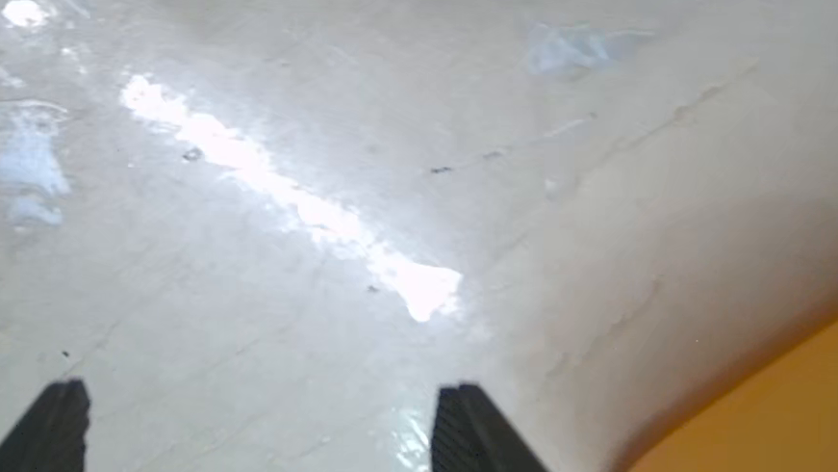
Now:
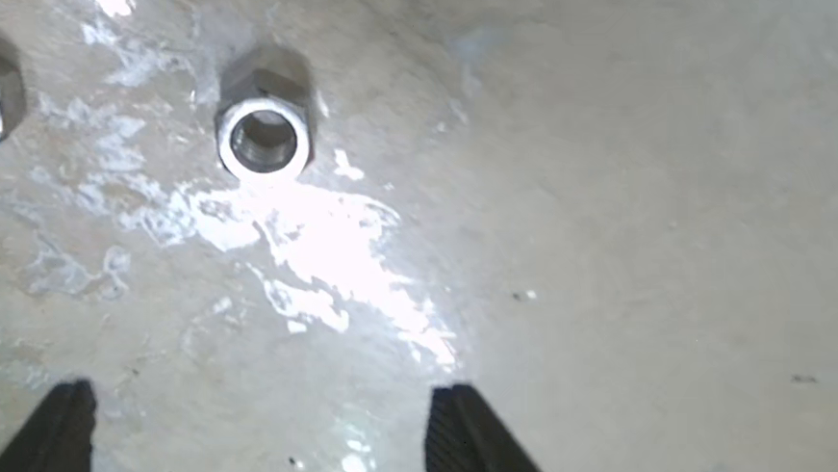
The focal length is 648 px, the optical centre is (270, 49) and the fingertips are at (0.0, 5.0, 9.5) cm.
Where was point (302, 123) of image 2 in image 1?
out of view
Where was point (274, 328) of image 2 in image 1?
[7, 237]
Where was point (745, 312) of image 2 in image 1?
[370, 123]
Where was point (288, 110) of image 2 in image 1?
out of view
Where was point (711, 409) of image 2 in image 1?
[380, 217]
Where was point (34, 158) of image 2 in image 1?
out of view
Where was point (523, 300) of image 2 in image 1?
[193, 159]
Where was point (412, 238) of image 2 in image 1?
[84, 127]
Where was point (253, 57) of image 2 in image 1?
out of view
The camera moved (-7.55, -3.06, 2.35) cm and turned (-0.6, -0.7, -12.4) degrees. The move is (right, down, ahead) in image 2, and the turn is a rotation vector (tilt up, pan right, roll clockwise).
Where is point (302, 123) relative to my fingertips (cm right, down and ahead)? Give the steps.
Match in image 1: out of view, so can't triangulate
Depth by eye ≈ 12.0 cm
Right of the camera = (x - centre x) * depth / focal length = (302 - 270) * 12.0 / 648 = 0.6 cm
Down from the camera = (y - centre y) * depth / focal length = (123 - 49) * 12.0 / 648 = 1.4 cm
Offset = (right, down, depth) - fingertips = (0.6, 1.4, 12.0) - (0.0, 5.0, 9.5) = (0.6, -3.6, 2.5) cm
Between the fingers? no
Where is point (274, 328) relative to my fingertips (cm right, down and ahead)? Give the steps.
Match in image 1: (7, 237)
Lens distortion: small
With the camera's turn undone = (7, 237) rotated by (0.6, 0.7, 12.4) degrees = (-16, 169)
Parallax in x = -16 - 274 = -290 px
Pixels from centre = -16 - 270 = -286 px
Depth = (focal length * move right - pixels from centre * move ahead) / parallax = (648 * (-7.55) - (-286) * 2.35) / (-290) = (-4892.4 - (-672.1)) / (-290) = -4220.3 / (-290) = 14.6 cm
Right of the camera ≈ 0.1 cm
Down from the camera ≈ 5.9 cm
Offset = (right, down, depth) - fingertips = (0.1, 5.9, 14.6) - (0.0, 5.0, 9.5) = (0.1, 0.9, 5.1) cm
Between the fingers? no
